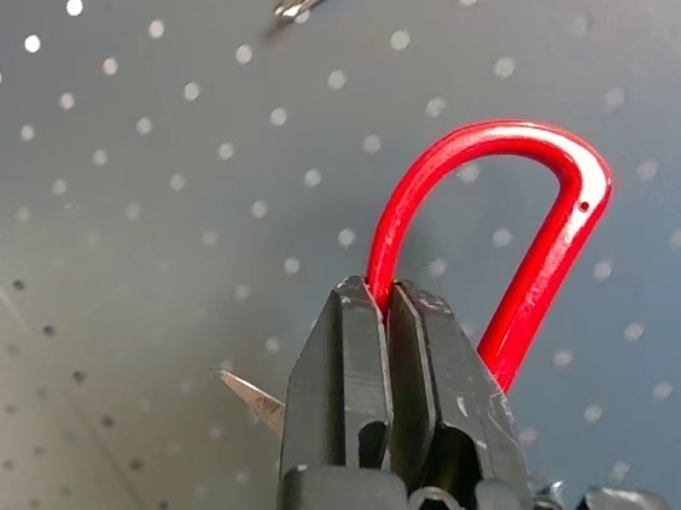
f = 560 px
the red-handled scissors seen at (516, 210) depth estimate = 0.183m.
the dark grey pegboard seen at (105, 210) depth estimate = 0.231m.
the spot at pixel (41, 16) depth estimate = 0.214m.
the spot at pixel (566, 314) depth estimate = 0.188m.
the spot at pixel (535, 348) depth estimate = 0.195m.
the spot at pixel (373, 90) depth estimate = 0.186m.
